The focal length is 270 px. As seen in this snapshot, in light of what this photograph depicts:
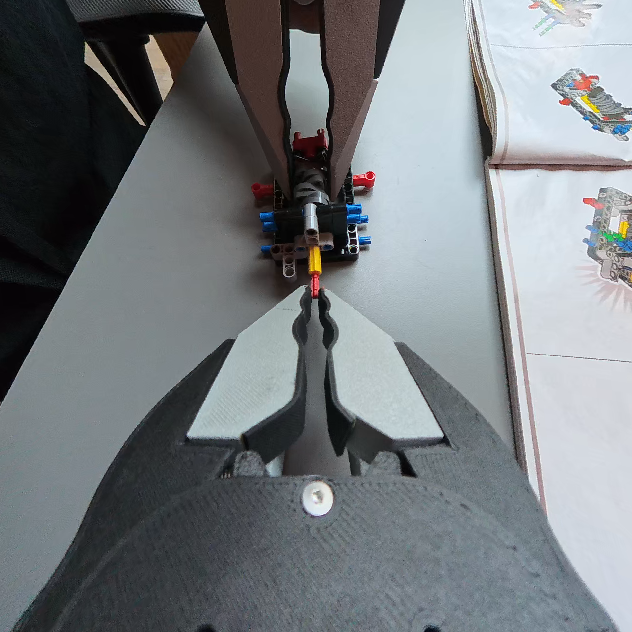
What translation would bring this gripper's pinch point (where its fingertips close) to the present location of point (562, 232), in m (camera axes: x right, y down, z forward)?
(0.151, -0.037, 0.010)

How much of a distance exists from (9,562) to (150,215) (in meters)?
0.217

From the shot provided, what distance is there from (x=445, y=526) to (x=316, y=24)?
23.3 cm

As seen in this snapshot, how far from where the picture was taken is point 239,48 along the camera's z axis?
126 mm

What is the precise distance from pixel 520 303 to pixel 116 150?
34.1 centimetres

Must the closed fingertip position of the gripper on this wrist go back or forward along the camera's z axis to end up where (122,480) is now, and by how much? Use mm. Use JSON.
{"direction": "back", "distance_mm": 97}

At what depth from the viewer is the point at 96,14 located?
0.318 m

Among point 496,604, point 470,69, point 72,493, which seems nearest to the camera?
point 496,604

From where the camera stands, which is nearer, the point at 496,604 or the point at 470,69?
the point at 496,604

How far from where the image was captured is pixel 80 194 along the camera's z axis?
20.9 centimetres

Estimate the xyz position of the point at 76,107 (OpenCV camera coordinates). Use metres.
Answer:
(-0.181, -0.157, 0.200)

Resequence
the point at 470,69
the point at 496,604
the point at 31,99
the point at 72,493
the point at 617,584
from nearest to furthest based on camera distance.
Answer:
the point at 496,604
the point at 617,584
the point at 72,493
the point at 31,99
the point at 470,69

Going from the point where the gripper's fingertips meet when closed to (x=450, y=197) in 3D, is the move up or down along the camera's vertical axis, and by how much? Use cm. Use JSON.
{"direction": "up", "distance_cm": 6.8}

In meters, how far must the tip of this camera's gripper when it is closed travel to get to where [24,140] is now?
0.211

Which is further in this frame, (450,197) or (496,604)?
(450,197)

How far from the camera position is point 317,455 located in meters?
0.140

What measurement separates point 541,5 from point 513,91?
0.130 m

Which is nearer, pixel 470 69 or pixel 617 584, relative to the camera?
pixel 617 584

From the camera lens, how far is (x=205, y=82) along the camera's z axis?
247 millimetres

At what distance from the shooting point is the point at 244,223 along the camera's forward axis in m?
0.193

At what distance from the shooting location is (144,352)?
0.168 m

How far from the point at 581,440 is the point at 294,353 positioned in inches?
5.82

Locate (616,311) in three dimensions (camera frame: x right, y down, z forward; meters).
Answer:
(0.164, -0.002, 0.145)

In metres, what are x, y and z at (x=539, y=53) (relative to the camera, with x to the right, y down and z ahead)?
(0.179, -0.210, 0.212)

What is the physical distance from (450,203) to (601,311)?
0.345 feet

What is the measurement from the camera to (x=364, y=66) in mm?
129

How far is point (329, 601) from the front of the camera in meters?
0.038
